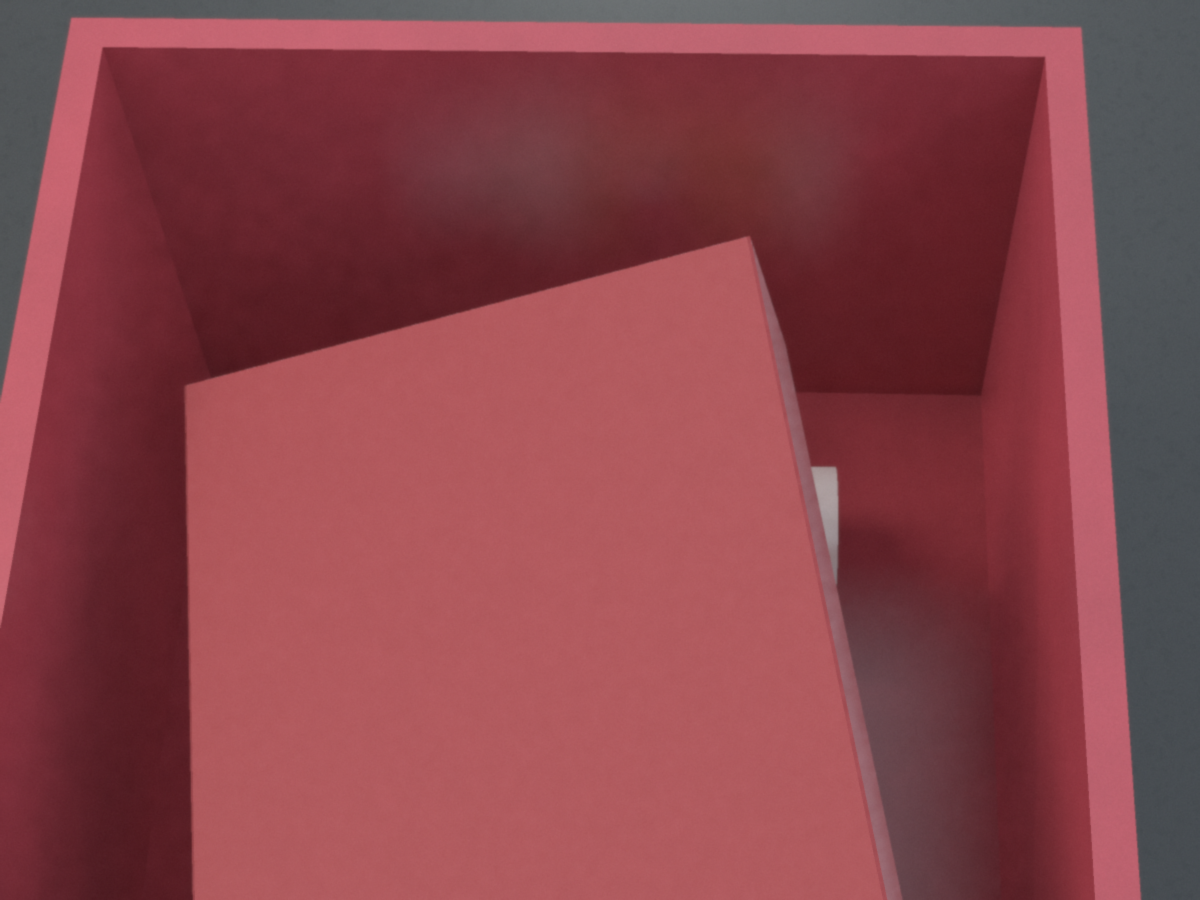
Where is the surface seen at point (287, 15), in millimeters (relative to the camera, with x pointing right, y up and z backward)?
(-108, 150, -866)

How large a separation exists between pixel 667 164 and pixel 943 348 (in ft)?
0.404

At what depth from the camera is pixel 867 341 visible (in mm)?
753

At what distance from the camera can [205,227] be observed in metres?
0.714

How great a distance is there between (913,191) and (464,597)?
19.3 cm

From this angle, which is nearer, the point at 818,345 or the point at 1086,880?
the point at 1086,880

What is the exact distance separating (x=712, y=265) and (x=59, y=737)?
0.198 meters

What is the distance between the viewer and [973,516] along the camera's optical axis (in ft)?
2.483

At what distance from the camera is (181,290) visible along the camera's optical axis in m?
0.743

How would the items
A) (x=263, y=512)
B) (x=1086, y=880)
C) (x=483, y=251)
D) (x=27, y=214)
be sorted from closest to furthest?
1. (x=1086, y=880)
2. (x=263, y=512)
3. (x=483, y=251)
4. (x=27, y=214)

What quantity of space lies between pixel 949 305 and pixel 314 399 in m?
0.210

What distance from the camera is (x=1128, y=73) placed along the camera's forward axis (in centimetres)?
84.1

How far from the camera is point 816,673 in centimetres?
53.7

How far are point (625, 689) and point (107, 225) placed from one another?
204 mm

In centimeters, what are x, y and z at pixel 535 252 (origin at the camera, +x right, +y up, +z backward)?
(-1.9, 5.7, -71.9)

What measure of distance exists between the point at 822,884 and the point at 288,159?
0.906 feet

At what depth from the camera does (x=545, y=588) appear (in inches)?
22.36

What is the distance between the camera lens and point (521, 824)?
1.751ft

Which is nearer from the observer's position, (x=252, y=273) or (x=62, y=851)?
(x=62, y=851)

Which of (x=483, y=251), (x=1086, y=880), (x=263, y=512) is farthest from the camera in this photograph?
(x=483, y=251)

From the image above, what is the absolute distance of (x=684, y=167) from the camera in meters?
0.680

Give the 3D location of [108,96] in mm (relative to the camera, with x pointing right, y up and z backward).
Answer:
(-128, 92, -652)
